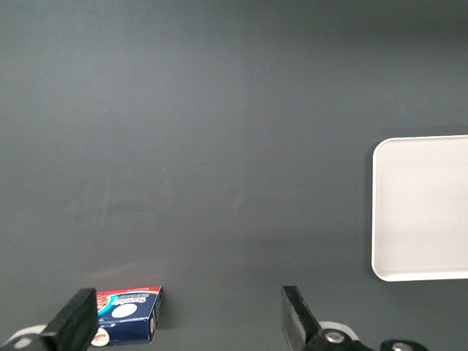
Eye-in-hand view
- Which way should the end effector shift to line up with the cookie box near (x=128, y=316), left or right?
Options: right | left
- left
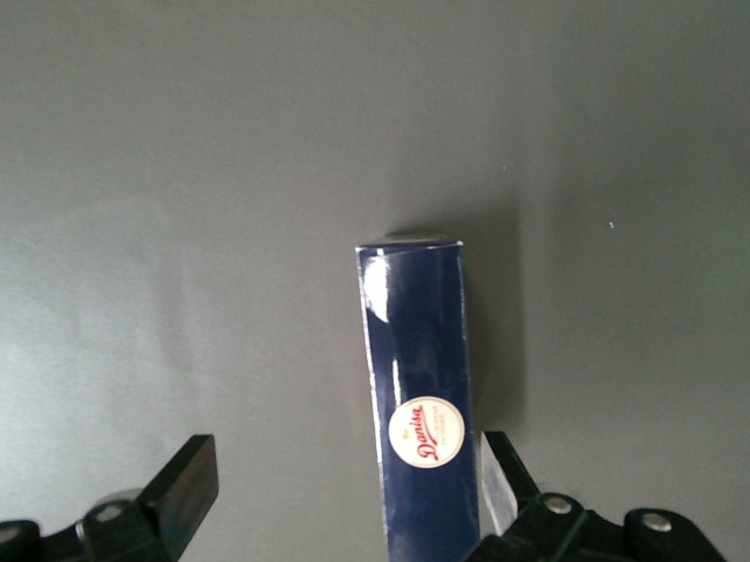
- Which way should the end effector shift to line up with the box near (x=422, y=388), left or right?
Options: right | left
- right
